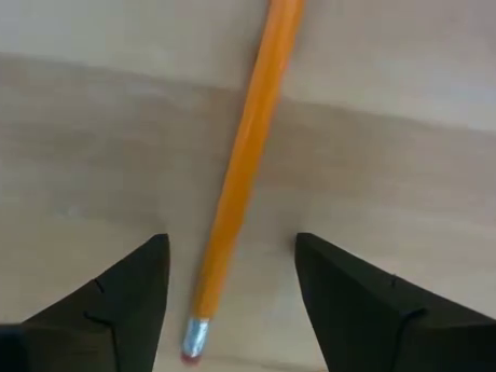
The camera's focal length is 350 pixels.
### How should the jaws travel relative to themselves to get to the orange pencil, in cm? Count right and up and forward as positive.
(-0.1, 2.7, -0.2)

